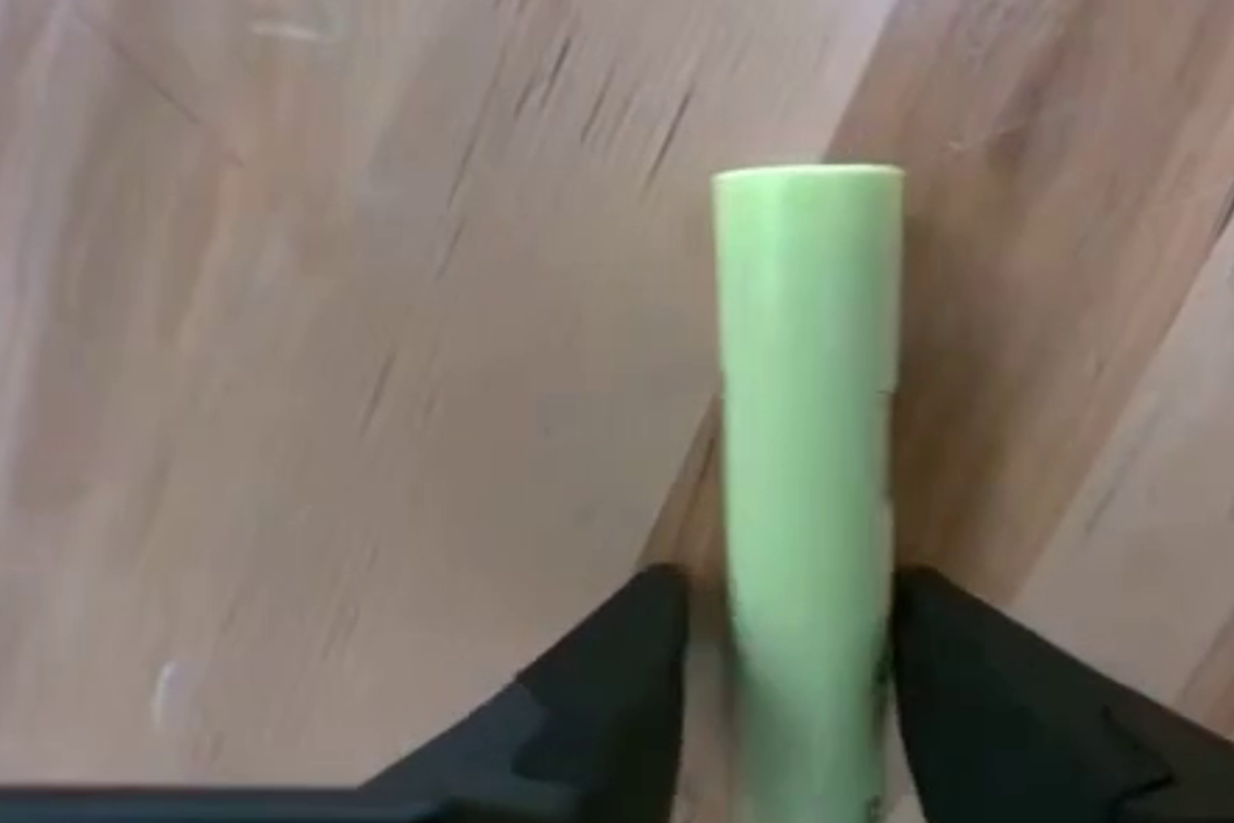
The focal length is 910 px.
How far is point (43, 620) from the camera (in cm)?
9.6
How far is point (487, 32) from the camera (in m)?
0.084
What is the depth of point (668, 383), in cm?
9.3
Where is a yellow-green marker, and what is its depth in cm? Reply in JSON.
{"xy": [805, 216], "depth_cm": 7.4}
